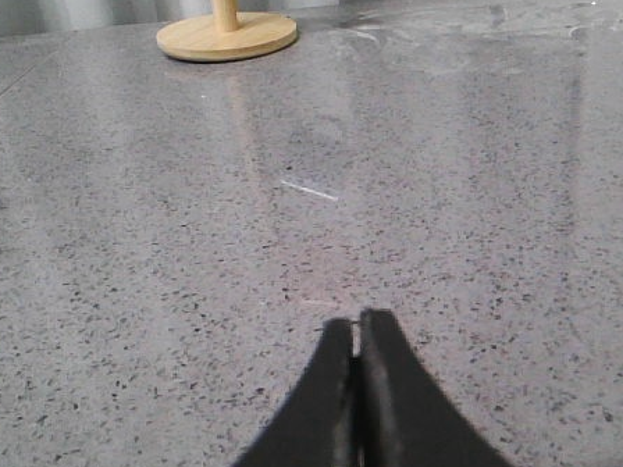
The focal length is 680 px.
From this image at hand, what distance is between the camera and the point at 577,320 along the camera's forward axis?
243 millimetres

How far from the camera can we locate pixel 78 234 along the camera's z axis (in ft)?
1.118

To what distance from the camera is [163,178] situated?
0.386 meters

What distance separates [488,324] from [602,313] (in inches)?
1.62

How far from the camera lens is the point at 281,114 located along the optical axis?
1.491 feet

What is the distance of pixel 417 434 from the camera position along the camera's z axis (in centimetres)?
7.8

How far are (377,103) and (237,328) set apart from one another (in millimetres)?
237

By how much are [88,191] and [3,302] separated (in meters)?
0.099

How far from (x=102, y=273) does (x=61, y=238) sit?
0.045 meters

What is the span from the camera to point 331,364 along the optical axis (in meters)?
0.096

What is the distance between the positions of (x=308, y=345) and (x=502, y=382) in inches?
2.71

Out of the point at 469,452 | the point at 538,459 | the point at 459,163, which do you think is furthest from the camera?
the point at 459,163

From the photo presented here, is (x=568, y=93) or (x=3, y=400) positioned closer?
(x=3, y=400)

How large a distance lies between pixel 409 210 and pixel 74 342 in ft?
0.508

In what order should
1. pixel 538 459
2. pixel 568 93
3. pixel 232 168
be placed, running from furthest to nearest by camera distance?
1. pixel 568 93
2. pixel 232 168
3. pixel 538 459

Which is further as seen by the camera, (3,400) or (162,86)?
(162,86)

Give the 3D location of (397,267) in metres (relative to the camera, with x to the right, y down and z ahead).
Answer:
(0.036, 0.014, 0.284)

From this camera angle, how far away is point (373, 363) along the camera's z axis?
3.77 inches

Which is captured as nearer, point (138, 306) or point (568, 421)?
point (568, 421)

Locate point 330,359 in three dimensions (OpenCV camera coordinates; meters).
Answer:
(0.003, 0.018, 0.098)

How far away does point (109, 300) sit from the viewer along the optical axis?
29.0cm

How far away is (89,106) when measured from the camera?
1.674 feet

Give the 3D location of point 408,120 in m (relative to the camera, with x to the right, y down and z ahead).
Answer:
(0.060, -0.071, 0.421)
